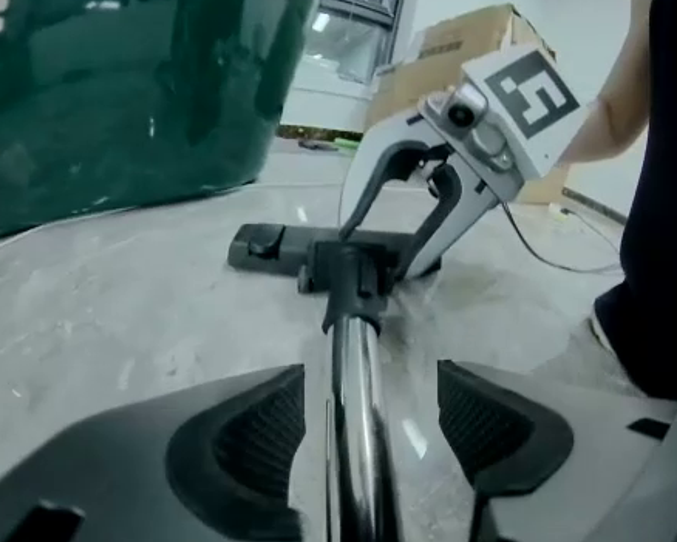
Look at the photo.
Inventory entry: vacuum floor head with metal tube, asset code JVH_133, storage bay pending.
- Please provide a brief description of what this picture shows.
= A gripper in the foreground is positioned around a shiny metal tube with a black floor-cleaning head, while a second, white gripper bearing a black-and-white marker reaches toward the head.
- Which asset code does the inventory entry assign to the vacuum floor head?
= JVH_133
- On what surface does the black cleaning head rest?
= A glossy grey floor.
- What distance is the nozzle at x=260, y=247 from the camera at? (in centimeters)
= 24.8
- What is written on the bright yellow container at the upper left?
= The container is green, not yellow, and no writing is visible on it.
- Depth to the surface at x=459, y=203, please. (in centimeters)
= 15.0
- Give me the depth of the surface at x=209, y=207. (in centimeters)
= 40.2
